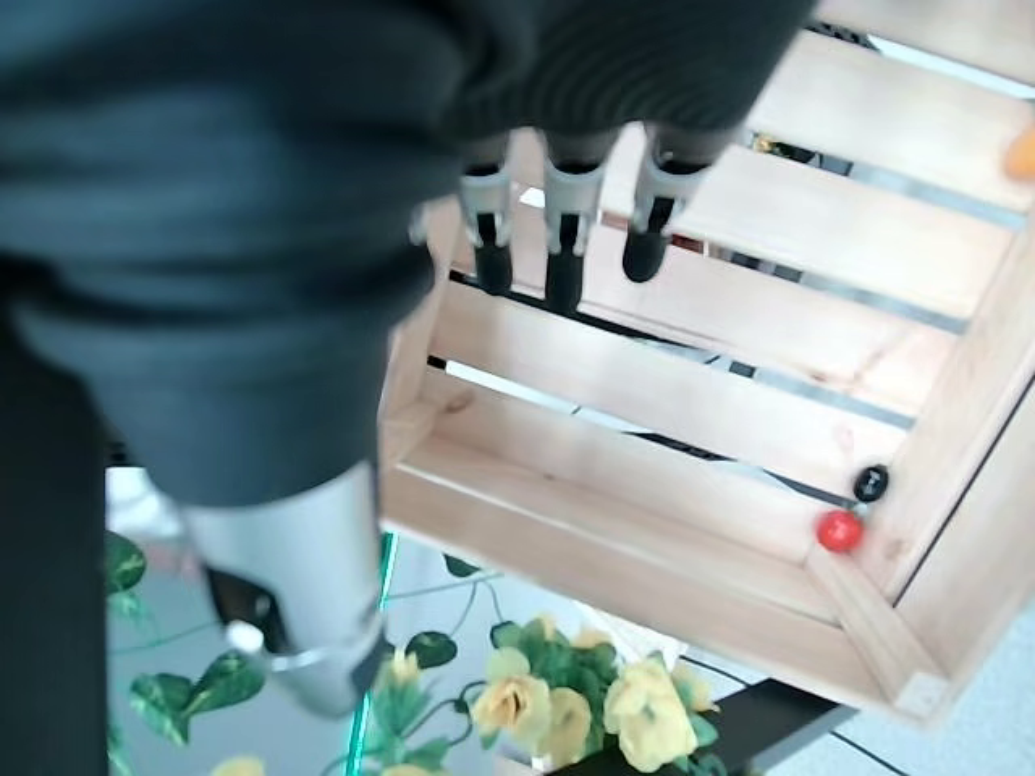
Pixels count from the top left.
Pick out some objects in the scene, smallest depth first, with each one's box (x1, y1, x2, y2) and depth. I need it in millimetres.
- orange object: [1004, 126, 1035, 181]; 254 mm
- black ball: [854, 464, 889, 503]; 310 mm
- red ball: [817, 509, 864, 553]; 315 mm
- wooden crate: [382, 0, 1035, 723]; 316 mm

